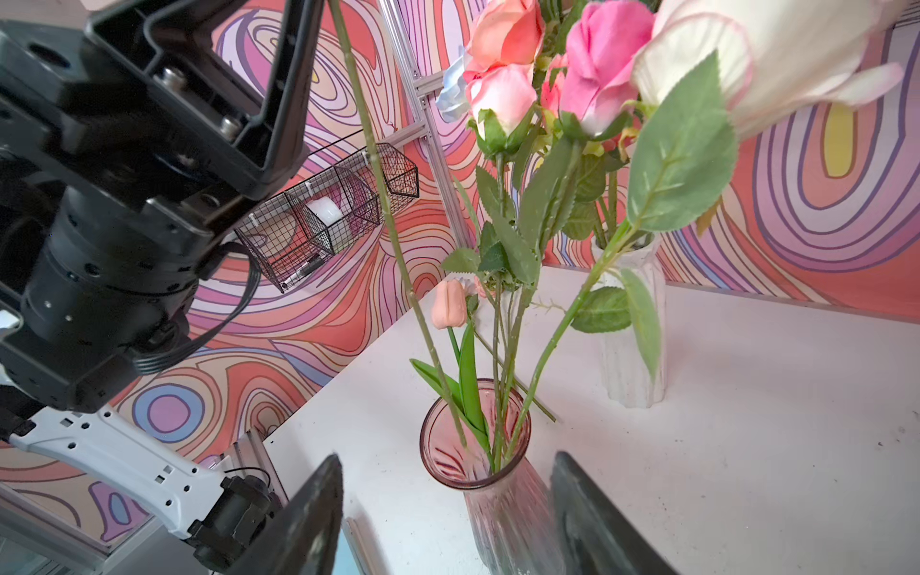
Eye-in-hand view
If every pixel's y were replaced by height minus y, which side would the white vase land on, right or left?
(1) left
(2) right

2

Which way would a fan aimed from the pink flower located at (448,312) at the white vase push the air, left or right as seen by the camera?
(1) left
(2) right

2

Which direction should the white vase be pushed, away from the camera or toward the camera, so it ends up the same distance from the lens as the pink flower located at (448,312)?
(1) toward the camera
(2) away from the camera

1

